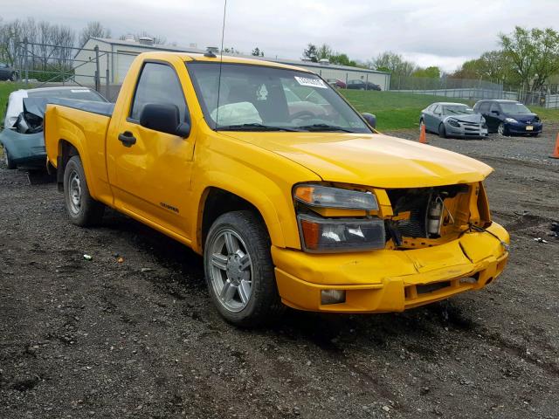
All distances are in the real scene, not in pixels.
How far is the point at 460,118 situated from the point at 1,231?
1970 cm

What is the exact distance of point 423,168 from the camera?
3783 millimetres

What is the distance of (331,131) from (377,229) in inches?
62.7

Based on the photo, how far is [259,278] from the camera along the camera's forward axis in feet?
12.2

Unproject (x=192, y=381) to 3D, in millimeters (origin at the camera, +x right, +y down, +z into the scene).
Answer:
(-484, 961, 3311)

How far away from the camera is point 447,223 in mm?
4055

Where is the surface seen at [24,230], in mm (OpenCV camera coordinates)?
(-2791, 225, 6516)

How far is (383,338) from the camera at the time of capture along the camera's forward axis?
3996 mm

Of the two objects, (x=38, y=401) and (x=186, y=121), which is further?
(x=186, y=121)

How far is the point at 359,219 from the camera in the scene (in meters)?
3.51

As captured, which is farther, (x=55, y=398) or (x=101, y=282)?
(x=101, y=282)

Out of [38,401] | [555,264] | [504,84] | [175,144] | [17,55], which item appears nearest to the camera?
[38,401]

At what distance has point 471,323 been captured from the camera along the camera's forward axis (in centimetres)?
431

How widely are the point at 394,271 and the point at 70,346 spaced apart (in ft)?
6.67

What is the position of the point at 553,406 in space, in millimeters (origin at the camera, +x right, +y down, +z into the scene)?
(1492, 1073, 3238)

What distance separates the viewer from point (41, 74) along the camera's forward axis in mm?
23312

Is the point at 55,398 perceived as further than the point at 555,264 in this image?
No

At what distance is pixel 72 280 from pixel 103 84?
23899mm

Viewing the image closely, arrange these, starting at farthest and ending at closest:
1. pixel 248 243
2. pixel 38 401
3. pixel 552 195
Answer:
pixel 552 195
pixel 248 243
pixel 38 401

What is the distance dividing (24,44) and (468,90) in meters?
46.7

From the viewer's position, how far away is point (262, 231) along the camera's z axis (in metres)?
3.83

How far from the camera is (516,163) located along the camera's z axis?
14.6m

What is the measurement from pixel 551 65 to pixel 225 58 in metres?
71.3
